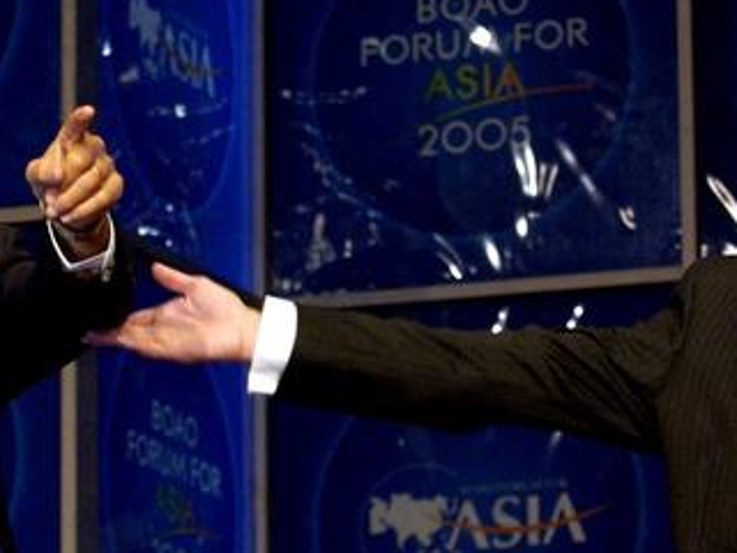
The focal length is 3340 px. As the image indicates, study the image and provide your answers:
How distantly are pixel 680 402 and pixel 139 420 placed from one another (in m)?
3.00

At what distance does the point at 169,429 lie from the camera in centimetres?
723

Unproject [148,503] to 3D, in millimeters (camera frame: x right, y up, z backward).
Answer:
(-466, -481, -7066)

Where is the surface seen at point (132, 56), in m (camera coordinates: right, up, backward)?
(-0.51, 0.47, -7.17)

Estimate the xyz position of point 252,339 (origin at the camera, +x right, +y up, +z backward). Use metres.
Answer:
(-0.14, -0.08, -4.13)

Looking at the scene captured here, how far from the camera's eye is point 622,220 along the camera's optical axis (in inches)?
297

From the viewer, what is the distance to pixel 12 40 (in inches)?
275

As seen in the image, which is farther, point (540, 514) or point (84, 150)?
point (540, 514)

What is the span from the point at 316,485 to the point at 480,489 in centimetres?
39

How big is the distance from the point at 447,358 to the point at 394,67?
3.53 m

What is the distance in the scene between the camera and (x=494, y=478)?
7552 millimetres

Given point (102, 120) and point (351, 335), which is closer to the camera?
point (351, 335)

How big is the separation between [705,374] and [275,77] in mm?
3710

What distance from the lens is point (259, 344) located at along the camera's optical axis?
4.14 m

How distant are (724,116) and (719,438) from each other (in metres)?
3.43

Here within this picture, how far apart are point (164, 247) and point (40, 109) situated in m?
0.48

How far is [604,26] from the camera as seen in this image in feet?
25.0

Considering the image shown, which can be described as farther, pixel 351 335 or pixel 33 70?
pixel 33 70

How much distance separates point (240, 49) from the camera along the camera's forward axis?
7.80 metres

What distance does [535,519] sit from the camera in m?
7.52

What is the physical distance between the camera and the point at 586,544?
7.48m
